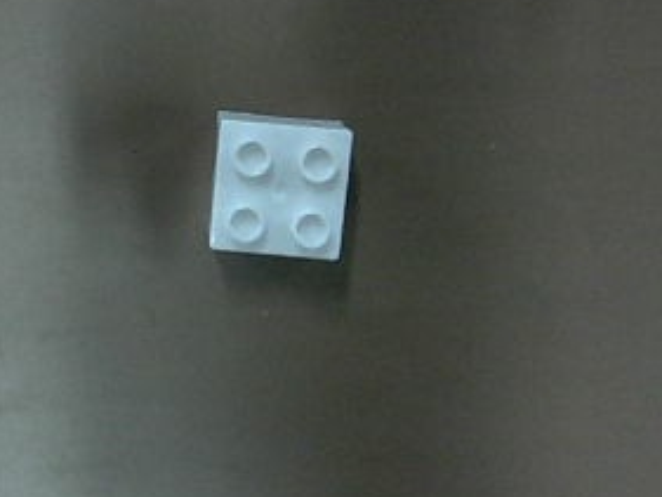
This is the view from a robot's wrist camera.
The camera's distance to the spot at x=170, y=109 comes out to 0.267 m.
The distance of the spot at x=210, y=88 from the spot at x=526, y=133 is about 0.080 m.
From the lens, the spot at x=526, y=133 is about 0.280 m away.
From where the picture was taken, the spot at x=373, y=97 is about 0.273 m away.
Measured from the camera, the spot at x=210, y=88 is 0.267 m away.
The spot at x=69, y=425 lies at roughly 0.282 m from the camera.
